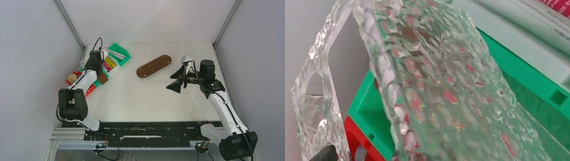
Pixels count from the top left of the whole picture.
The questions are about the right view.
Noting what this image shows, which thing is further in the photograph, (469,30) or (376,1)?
(469,30)

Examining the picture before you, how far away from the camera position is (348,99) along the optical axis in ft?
1.27

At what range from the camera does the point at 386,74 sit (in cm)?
11.8

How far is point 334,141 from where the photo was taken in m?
0.15

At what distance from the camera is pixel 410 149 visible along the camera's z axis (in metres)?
0.10

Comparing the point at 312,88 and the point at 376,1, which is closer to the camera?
the point at 376,1

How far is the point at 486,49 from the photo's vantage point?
7.17 inches

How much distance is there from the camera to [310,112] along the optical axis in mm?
174

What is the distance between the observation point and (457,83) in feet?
0.46

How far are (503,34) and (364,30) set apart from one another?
9.1 cm

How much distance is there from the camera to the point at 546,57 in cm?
17.8

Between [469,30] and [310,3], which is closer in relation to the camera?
[469,30]

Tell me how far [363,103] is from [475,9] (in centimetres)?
11.5

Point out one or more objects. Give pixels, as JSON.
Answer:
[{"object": "clear cup", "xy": [437, 77]}]

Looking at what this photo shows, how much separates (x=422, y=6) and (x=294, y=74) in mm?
228

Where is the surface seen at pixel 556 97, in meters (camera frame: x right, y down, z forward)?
(0.066, 0.009, 0.175)

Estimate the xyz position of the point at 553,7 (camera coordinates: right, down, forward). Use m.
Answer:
(0.064, -0.037, 0.179)
